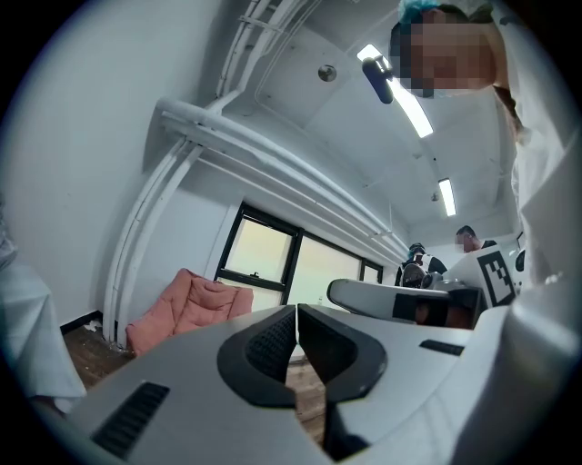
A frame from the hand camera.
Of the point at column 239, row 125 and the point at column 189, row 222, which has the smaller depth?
point at column 239, row 125

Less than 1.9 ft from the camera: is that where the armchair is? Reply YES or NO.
NO.

